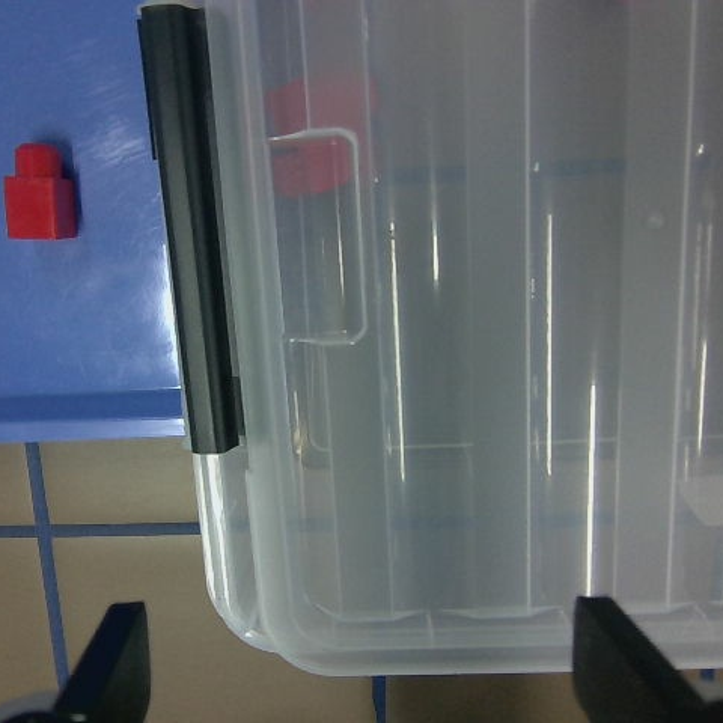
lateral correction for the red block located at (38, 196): 17.5 centimeters left
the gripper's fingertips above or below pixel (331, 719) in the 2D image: above
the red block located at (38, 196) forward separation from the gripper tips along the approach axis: 27.9 centimeters
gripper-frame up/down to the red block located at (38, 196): 12.9 centimeters up
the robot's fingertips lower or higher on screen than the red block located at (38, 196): lower
